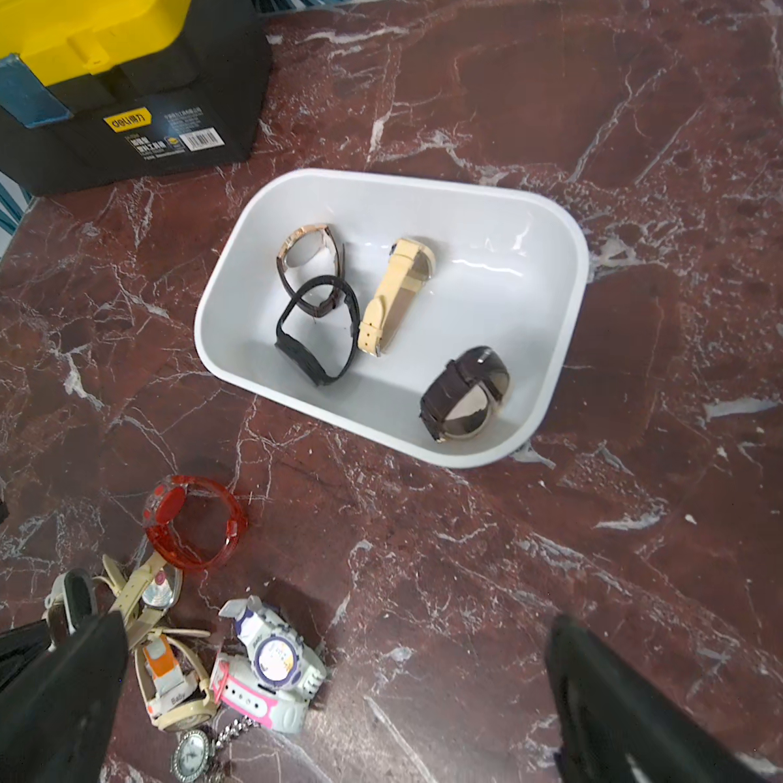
Q: Across the image, toward the dark brown watch at 464,392, which way does the gold-cased watch at 308,248 need to go? Left or right?
A: right
Q: Toward the dark brown watch at 464,392, does the gold-cased watch at 308,248 need to move up or down in the image?
A: down
Q: Does the dark brown watch at 464,392 come in wider than 100 millimetres?
A: no
Q: Compared with the dark brown watch at 464,392, is the gold-cased watch at 308,248 farther from the camera or closer to it?
A: farther
Q: How must the dark brown watch at 464,392 translate in the camera frame (left/right, up/down, forward/back) to arrive where the cream watch at 397,298 is? Measure in millimetres. A rough figure will do.
A: 25 left, 65 up, 79 forward
